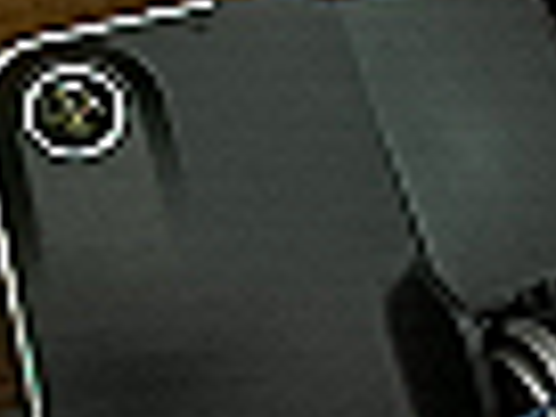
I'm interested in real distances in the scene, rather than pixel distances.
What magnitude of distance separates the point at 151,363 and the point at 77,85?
16.3cm

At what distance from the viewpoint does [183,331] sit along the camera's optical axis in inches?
17.00

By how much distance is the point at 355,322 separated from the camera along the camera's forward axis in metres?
0.43

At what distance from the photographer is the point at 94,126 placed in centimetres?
44.5

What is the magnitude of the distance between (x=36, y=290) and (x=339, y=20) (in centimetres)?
24.5

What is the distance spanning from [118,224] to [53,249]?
36mm

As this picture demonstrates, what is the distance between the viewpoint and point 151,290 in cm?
43.6

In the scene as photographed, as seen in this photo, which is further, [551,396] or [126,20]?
[126,20]

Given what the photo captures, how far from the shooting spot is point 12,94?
44.7cm

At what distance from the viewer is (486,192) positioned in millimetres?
498

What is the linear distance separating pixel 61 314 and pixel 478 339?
0.23 metres

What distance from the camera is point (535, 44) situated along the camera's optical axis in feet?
1.78

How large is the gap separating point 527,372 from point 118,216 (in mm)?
242

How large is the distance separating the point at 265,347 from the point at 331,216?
86mm

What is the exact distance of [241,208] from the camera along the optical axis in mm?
450

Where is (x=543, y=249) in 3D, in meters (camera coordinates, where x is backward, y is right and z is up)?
(-0.487, 0.181, -0.028)

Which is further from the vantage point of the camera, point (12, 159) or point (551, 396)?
point (12, 159)

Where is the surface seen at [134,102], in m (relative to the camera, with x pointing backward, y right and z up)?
(-0.458, -0.083, 0.064)

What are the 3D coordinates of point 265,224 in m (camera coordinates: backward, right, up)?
(-0.448, -0.006, -0.009)

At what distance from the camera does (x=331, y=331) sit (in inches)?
17.05
